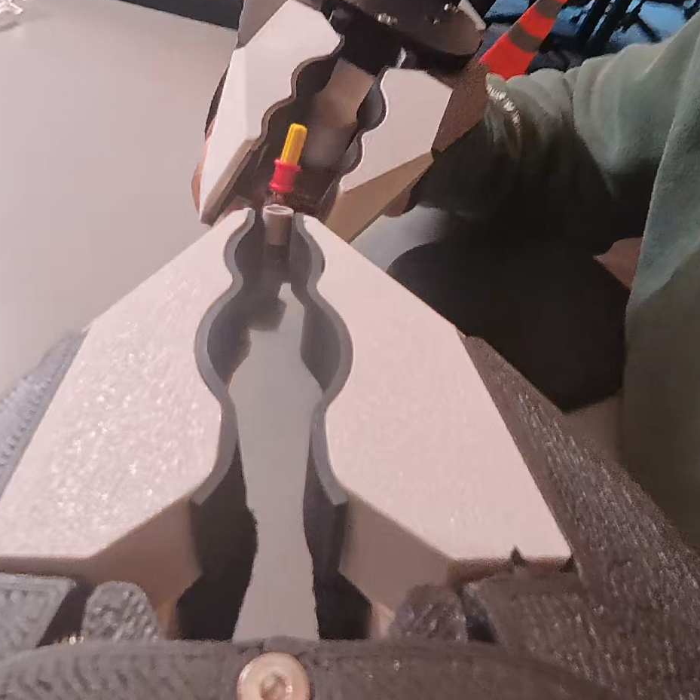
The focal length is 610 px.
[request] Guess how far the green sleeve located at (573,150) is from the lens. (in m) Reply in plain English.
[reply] Somewhere near 0.41 m.
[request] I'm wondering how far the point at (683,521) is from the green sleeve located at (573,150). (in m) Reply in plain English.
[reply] ~0.24 m
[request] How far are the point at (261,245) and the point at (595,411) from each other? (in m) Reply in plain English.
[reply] Straight line: 0.28 m.
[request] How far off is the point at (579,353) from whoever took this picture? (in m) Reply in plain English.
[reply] About 0.36 m from the camera.
